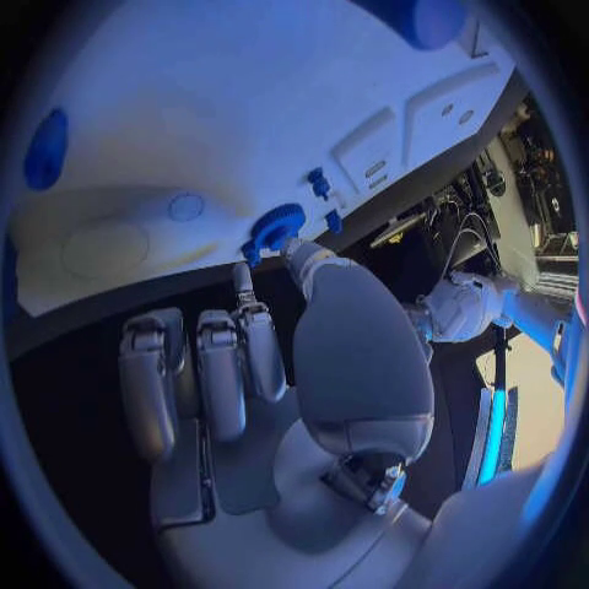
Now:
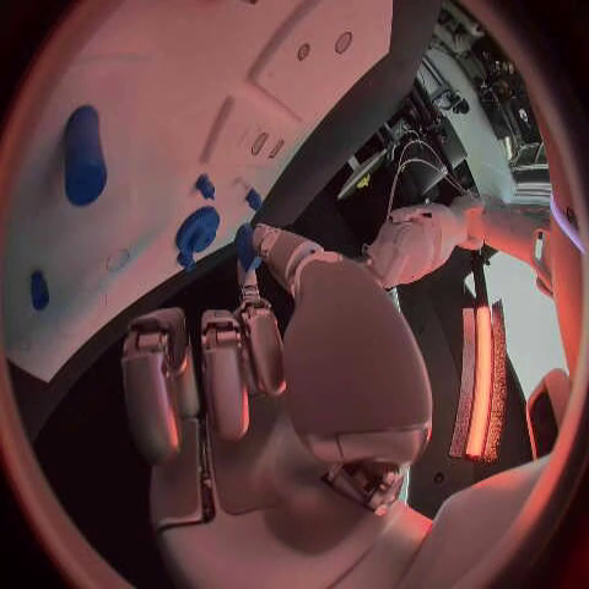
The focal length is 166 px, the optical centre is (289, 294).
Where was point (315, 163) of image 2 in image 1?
[382, 208]
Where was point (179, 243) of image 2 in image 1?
[260, 231]
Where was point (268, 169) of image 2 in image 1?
[359, 197]
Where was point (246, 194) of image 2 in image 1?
[329, 211]
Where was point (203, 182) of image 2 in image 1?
[318, 176]
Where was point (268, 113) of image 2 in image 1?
[397, 145]
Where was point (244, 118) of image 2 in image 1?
[386, 137]
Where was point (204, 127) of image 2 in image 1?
[359, 119]
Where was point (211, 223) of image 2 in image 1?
[296, 225]
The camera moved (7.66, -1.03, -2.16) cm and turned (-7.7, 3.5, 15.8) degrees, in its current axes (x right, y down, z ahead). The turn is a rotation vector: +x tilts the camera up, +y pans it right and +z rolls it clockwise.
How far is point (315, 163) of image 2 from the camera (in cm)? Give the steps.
Match in image 1: (382, 208)
Lens distortion: too large to triangulate
Depth ≈ 33.7 cm
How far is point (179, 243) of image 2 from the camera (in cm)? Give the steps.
Match in image 1: (260, 231)
Lens distortion: too large to triangulate
Depth ≈ 16.7 cm
